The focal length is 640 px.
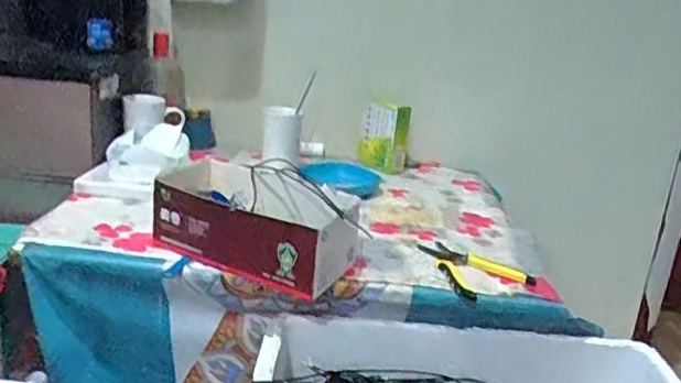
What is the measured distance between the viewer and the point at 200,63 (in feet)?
3.996

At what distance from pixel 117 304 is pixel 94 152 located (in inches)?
12.75

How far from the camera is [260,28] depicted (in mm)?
1249

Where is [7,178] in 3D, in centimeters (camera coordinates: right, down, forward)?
(-56.8, -2.2, 109.0)

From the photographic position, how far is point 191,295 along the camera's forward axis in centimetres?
82.2

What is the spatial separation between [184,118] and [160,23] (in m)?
0.189

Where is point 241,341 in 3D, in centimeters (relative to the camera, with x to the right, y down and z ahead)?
(-13.5, 20.5, 87.3)

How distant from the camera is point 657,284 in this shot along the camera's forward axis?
64.02 inches

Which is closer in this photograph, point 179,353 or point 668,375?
point 668,375

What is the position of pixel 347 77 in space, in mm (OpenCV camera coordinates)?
(13, -209, 1171)

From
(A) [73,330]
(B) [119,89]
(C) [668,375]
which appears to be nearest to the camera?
(C) [668,375]

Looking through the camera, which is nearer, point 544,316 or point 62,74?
point 544,316

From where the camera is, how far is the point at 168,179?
82.9 cm

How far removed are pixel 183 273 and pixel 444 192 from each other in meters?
0.534

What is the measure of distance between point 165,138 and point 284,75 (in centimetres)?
33.6

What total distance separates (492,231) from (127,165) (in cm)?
57.4

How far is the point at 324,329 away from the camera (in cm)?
85.6

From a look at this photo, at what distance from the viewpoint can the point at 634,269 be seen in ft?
5.097

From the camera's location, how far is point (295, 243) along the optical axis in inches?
29.02

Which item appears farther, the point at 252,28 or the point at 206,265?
the point at 252,28

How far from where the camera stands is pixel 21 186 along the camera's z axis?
1.096m

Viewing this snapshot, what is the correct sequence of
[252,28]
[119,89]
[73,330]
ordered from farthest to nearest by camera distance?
[252,28] → [119,89] → [73,330]

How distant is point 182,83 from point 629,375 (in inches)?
35.70
